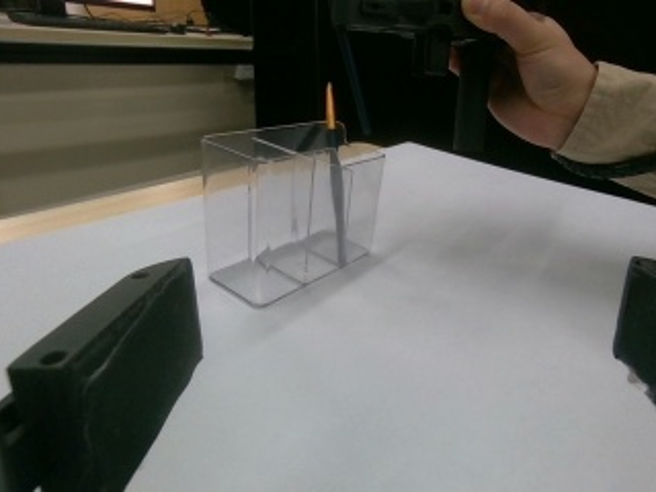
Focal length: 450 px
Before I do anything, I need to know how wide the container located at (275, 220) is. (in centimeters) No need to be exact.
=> 13 centimeters
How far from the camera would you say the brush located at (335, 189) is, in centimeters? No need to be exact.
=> 30 centimeters
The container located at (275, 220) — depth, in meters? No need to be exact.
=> 0.27 meters
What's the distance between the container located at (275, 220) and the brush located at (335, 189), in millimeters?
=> 53 millimeters
